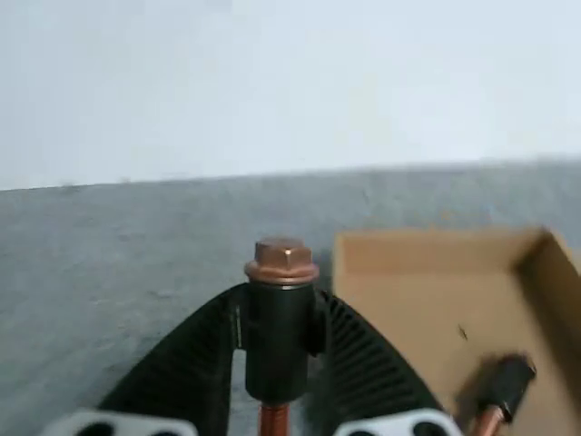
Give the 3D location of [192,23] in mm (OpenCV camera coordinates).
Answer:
(-91, -164, 345)

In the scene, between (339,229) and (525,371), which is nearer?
(525,371)

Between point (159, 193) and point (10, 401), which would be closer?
point (10, 401)

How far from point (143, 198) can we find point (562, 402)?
0.393 meters

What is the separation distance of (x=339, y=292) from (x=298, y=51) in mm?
221

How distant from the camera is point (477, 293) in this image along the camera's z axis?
298mm

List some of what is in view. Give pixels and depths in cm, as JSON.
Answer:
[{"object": "black cylindrical sleeve", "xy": [277, 350], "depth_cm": 11.4}, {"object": "copper-coloured hex-head bolt", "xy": [282, 260], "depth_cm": 11.2}]

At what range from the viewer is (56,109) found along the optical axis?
0.388m

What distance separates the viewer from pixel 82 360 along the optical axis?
11.07 inches

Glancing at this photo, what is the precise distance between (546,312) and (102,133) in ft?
1.349

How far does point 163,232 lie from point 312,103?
18.7cm

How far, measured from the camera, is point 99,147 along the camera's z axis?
41.4cm

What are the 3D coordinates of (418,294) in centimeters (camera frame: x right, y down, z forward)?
(8.6, 5.6, 30.1)

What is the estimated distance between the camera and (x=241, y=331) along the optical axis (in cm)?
11.5

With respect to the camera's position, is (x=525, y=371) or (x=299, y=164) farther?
(x=299, y=164)

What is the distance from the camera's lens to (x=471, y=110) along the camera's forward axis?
40.1cm

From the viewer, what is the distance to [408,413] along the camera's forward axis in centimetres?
7.6

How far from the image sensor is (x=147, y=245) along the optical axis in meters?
0.371
